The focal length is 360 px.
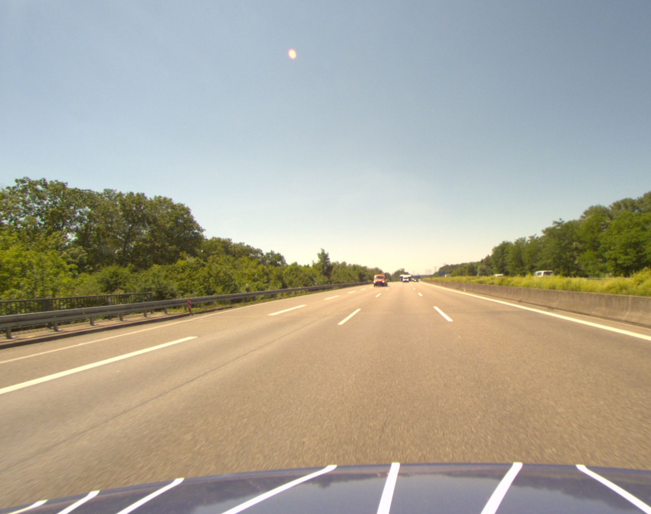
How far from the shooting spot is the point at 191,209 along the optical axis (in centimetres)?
7261

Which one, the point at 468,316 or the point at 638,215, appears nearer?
the point at 468,316

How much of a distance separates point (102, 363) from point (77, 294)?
1193cm

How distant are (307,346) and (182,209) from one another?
2662 inches

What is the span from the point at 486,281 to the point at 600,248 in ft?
136

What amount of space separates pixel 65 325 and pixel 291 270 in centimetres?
3949

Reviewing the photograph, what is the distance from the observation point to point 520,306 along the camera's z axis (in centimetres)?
1573

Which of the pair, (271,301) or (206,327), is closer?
(206,327)

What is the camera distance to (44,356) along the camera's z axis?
10083 mm

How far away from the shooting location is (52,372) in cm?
811

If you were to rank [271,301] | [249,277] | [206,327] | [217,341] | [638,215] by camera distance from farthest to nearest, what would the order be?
[638,215]
[249,277]
[271,301]
[206,327]
[217,341]

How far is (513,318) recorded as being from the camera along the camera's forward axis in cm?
1201

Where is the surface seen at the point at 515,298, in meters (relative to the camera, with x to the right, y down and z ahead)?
(11.40, 2.47, 19.66)

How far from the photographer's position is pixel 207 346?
1017cm

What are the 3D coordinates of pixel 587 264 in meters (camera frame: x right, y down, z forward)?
(46.64, 1.16, 56.45)

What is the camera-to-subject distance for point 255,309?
70.8ft

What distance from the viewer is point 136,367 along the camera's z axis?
7984 mm

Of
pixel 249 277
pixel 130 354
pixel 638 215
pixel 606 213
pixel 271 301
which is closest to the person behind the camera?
pixel 130 354

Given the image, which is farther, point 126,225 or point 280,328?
point 126,225

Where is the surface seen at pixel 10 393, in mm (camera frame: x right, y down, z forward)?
(-4844, 2205, 6663)

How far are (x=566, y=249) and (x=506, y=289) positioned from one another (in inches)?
2018

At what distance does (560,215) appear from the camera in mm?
62208

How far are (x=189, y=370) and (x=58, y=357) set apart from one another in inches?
168
